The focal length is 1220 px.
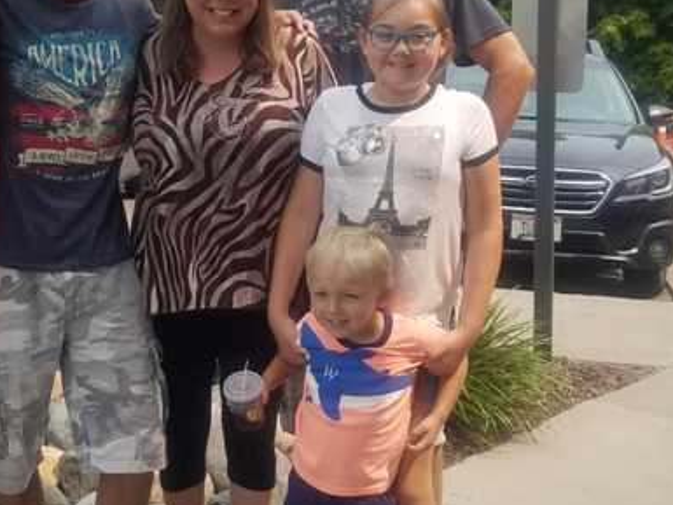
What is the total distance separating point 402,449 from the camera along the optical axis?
2.77 metres

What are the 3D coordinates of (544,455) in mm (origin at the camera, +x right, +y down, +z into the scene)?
(747, 734, 4664)

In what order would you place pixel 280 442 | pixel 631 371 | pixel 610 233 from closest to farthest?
1. pixel 280 442
2. pixel 631 371
3. pixel 610 233

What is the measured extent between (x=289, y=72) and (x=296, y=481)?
949 millimetres

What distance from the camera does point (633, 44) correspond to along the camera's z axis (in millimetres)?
25225

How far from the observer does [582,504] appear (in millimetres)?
4200

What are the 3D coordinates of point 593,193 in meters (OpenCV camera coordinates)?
(1.62, -0.39, 8.02)

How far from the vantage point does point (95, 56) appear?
2.78 m

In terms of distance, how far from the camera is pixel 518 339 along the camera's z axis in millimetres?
5067

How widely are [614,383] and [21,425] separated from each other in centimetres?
350

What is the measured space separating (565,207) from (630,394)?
266 centimetres

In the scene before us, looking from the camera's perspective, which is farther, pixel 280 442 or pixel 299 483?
pixel 280 442

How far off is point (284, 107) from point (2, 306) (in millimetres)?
798

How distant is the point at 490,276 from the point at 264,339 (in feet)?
1.80

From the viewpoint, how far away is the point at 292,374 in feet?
10.0

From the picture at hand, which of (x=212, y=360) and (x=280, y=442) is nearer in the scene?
(x=212, y=360)

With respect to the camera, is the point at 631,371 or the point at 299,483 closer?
the point at 299,483

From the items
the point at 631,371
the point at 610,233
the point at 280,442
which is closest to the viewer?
the point at 280,442

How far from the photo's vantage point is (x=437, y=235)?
109 inches

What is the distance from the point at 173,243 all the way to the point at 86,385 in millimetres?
406

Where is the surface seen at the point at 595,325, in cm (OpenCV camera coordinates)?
(136, 38, 679)

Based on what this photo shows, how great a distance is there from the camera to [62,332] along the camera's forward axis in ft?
9.33

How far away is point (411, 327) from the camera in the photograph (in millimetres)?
2729
